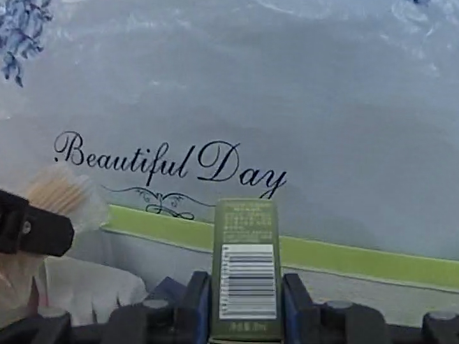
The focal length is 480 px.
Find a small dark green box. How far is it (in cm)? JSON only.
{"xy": [247, 324], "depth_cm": 12.3}
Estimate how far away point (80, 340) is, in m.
0.087
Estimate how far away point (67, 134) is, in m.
0.323
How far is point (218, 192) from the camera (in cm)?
29.4
